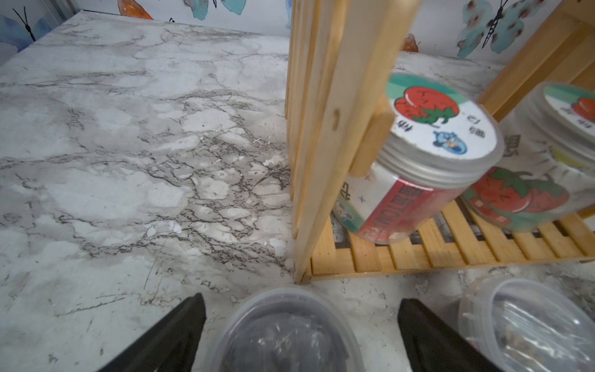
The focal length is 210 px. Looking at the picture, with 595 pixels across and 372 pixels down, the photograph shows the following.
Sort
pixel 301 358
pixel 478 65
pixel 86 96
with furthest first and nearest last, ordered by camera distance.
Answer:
pixel 478 65 > pixel 86 96 > pixel 301 358

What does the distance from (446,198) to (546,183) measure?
99 mm

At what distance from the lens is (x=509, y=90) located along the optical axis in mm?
272

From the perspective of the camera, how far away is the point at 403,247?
0.547 ft

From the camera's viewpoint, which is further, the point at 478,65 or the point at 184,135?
the point at 478,65

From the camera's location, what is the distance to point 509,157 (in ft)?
0.53

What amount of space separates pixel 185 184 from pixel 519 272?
31.9 centimetres

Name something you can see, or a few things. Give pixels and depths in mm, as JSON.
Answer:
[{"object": "placed cup", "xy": [283, 331], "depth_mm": 97}, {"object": "shelf post", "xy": [338, 129], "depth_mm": 54}]

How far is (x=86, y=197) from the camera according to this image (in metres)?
0.18

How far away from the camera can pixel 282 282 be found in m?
0.16

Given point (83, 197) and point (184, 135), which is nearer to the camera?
point (83, 197)

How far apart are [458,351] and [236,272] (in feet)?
0.46

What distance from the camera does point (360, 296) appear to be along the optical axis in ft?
0.53

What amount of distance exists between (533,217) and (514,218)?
0.035 feet

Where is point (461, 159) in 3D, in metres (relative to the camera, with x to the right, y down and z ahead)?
(0.076, -0.013, 0.098)

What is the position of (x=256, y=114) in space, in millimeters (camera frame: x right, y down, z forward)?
(-55, -89, 265)

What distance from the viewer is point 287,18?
1.312 feet

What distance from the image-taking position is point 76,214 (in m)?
0.17
